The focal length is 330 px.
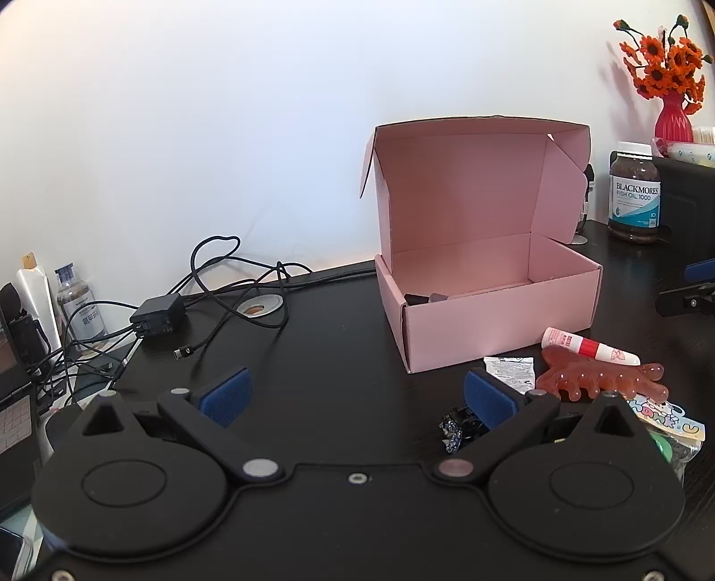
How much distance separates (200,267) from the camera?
0.458 metres

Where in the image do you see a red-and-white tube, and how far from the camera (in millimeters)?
(589,347), 197 millimeters

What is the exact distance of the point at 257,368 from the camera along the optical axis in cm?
27.2

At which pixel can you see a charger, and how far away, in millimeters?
(159, 315), 343 millimeters

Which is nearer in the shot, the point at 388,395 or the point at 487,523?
the point at 487,523

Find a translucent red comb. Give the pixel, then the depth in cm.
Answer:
(599, 380), 16.9 cm

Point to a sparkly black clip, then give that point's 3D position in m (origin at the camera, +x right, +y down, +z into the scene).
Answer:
(457, 426), at (0.052, 0.071, 0.160)

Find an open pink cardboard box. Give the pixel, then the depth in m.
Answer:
[491, 330], 0.232 m

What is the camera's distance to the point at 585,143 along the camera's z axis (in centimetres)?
21.1

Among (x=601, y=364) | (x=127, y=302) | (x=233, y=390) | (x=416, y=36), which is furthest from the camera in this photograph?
(x=127, y=302)

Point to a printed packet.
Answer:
(666, 424)

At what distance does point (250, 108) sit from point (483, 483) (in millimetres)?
486

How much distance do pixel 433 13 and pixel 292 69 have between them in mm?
253

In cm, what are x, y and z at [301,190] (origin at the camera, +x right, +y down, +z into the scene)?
(-7.9, -14.3, 45.5)

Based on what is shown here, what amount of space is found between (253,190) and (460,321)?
0.350 m

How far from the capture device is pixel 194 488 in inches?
1.87

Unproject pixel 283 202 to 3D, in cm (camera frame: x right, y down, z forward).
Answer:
(-10.6, -12.7, 45.5)

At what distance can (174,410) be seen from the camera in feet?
0.252

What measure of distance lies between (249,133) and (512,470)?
47.7 centimetres

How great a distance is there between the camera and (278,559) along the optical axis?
36 millimetres

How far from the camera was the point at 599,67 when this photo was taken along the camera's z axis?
454 millimetres

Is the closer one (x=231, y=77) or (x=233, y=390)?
(x=233, y=390)

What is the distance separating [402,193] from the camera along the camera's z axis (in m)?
0.268
